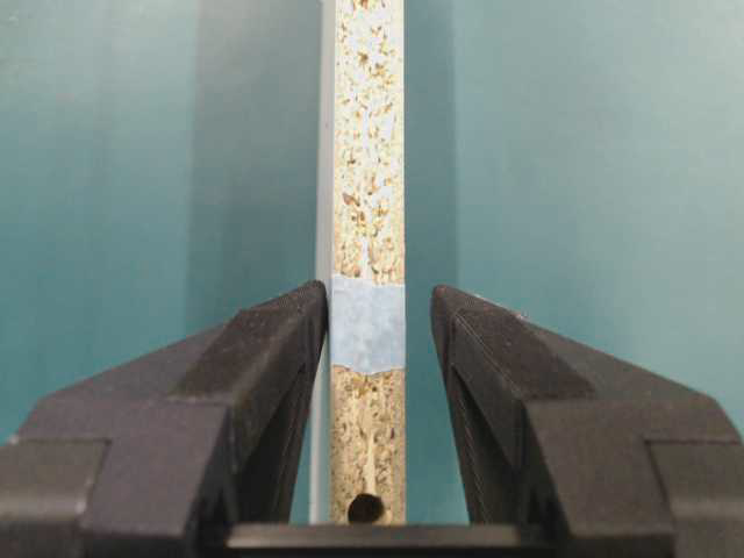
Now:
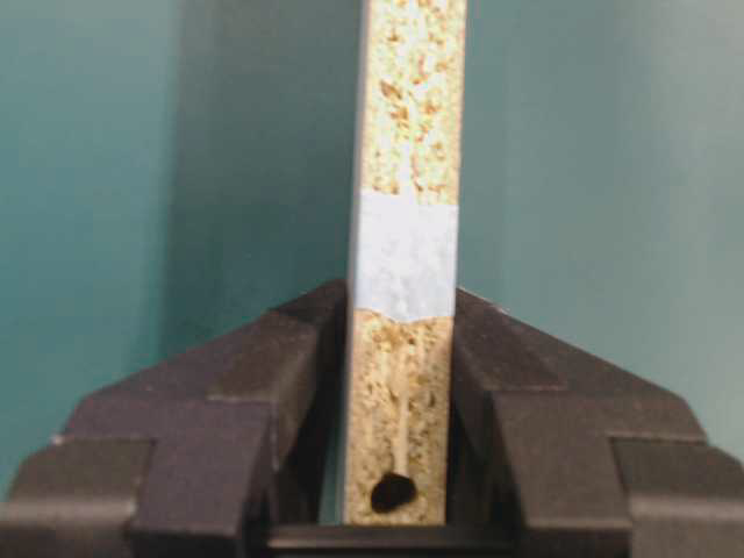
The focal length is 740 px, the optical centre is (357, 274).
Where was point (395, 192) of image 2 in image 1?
[358, 275]
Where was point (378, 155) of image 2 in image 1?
[343, 248]
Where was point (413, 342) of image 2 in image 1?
[375, 389]
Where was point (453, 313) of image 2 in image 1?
[406, 365]
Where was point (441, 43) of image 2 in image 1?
[387, 164]
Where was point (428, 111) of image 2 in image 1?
[379, 214]
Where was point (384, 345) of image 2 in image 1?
[354, 393]
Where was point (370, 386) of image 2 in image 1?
[344, 425]
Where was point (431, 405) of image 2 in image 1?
[392, 437]
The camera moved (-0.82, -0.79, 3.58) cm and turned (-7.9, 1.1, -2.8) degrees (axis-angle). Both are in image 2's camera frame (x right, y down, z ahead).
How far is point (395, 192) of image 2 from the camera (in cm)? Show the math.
Same point in image 1: (358, 275)
Lens distortion: small
Without the rotation = (358, 275) rotated by (7.9, -1.1, 2.8) degrees = (346, 172)
Parallax in x = 346 − 395 = -49 px
Pixels from centre = 346 − 357 = -11 px
Depth = (focal length × move right − pixels from centre × move ahead) / parallax = (740 × (-0.82) − (-11) × 3.58) / (-49) = (-606.8 − (-39.38)) / (-49) = -567.42 / (-49) = 11.6 cm
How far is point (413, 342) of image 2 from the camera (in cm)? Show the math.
Same point in image 1: (375, 389)
Lens distortion: small
Without the rotation = (375, 389) rotated by (7.9, -1.1, 2.8) degrees = (358, 286)
Parallax in y = 286 − 342 = -56 px
Pixels from centre = 286 − 274 = 12 px
Depth = (focal length × move down − pixels from centre × move ahead) / parallax = (740 × (-0.79) − 12 × 3.58) / (-56) = (-584.6 − 42.96) / (-56) = -627.56 / (-56) = 11.2 cm
